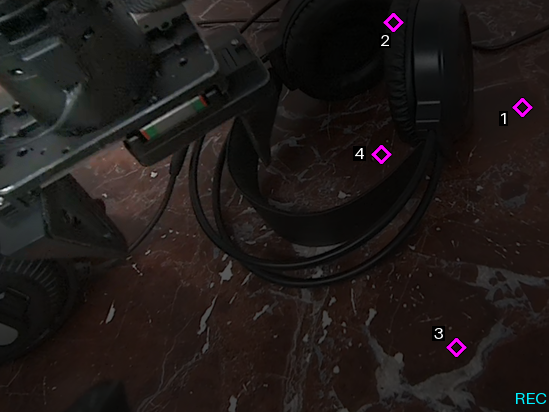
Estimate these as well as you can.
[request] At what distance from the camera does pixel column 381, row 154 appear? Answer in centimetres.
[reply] 38.1 cm.
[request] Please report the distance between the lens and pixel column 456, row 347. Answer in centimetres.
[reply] 28.8 cm.
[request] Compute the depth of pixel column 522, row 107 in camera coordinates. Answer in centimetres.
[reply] 35.5 cm.
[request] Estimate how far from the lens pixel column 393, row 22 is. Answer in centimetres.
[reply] 30.9 cm.
